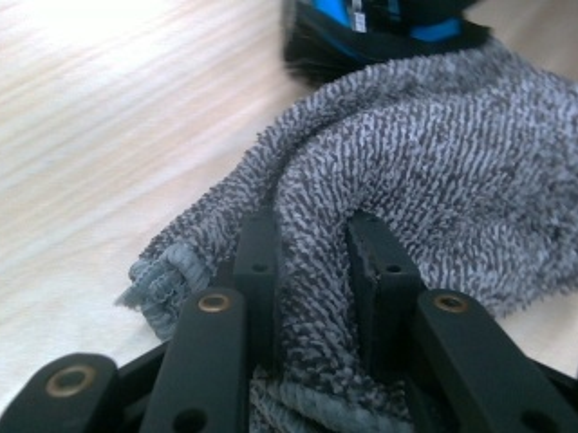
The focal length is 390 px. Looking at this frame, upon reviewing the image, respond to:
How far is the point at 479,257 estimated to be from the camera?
99 millimetres

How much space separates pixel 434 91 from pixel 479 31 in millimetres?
31

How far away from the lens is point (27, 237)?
0.12 meters

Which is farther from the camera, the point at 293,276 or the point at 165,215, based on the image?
the point at 165,215

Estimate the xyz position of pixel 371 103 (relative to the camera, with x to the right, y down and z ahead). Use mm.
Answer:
(22, -30, 106)

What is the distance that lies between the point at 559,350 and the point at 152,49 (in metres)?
0.18

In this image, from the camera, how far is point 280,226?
0.09 metres

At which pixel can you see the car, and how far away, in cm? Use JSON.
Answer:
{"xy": [378, 22], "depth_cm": 13.4}

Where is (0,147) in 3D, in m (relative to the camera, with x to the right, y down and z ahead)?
(-0.096, -0.023, 0.126)

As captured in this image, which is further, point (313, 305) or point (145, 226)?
point (145, 226)

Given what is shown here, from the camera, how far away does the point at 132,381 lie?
0.06m

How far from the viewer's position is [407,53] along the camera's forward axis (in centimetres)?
11.3

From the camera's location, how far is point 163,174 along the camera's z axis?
132mm

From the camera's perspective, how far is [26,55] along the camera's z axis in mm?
140

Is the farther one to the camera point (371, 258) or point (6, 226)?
point (6, 226)

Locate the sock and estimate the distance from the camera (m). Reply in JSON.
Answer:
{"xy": [468, 170], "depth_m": 0.104}

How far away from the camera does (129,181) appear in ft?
0.42

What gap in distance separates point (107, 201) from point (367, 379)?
97mm

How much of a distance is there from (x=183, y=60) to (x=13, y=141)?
0.219 feet
